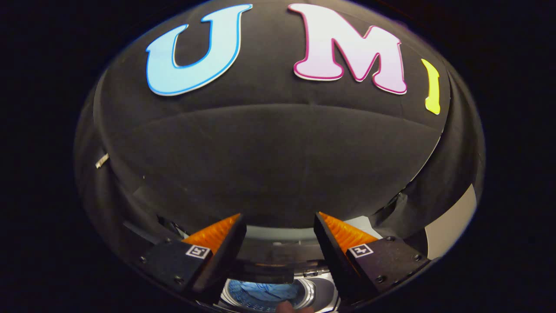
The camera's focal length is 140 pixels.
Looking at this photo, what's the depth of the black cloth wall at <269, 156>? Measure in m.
0.383
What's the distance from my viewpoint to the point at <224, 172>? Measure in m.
0.404
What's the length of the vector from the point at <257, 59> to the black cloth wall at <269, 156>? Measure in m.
0.282
